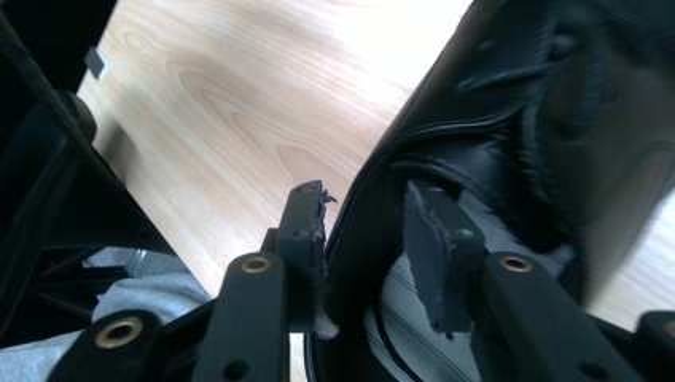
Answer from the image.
depth to the spot at pixel x=175, y=207 = 30.4 cm.
the spot at pixel x=335, y=116 depth value = 23.4 cm.
farther target (the spot at pixel x=421, y=360, the spot at pixel x=276, y=45) = The spot at pixel x=276, y=45.
the spot at pixel x=225, y=247 camera depth = 26.9 cm.
direct distance the spot at pixel x=31, y=306–the spot at pixel x=32, y=301 = 1.4 cm.
the spot at pixel x=32, y=301 distance from lens = 110.3 cm.
